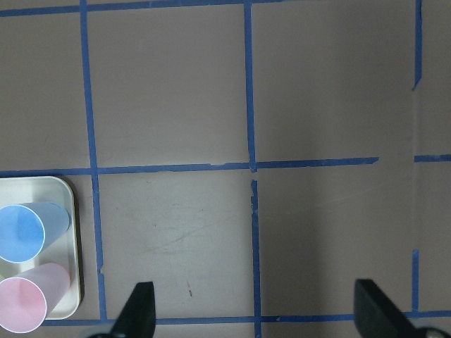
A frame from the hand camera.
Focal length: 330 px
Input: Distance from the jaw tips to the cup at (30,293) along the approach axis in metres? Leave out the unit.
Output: 0.283
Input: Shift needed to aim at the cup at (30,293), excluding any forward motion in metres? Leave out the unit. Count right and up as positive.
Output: -0.293, -0.151
